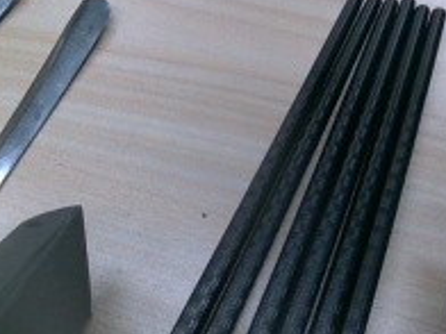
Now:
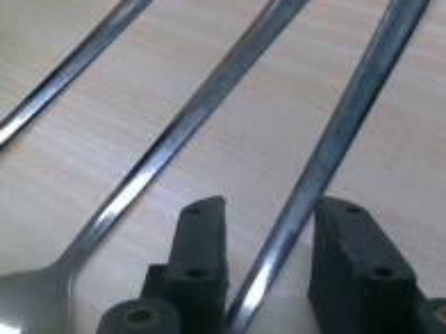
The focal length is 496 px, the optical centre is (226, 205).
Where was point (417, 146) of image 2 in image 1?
[69, 186]
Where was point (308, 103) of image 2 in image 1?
out of view
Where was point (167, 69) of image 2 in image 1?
out of view
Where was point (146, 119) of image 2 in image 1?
out of view
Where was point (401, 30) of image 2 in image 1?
[68, 66]
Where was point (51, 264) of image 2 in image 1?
out of view
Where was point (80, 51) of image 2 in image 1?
out of view
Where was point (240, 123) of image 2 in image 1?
out of view
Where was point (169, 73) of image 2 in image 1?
out of view
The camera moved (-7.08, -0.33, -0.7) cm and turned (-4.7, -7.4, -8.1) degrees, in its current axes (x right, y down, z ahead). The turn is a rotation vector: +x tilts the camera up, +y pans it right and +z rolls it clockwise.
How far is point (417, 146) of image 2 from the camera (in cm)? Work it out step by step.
In image 1: (69, 186)
Lens distortion: small
With the camera's turn undone = (69, 186) rotated by (4.7, 7.4, 8.1) degrees = (143, 129)
Disparity in x = 143 − 417 = -274 px
Pixels from centre = 143 − 226 = -83 px
Depth = (focal length × move right − pixels from centre × move ahead) ÷ disparity = (496 × (-7.08) − (-83) × (-0.7)) ÷ (-274) = (-3511.68 − 58.1) ÷ (-274) = -3569.78 ÷ (-274) = 13.0 cm
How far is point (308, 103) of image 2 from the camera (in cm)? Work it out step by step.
In image 1: out of view, so can't triangulate
Depth by eye ≈ 13.7 cm
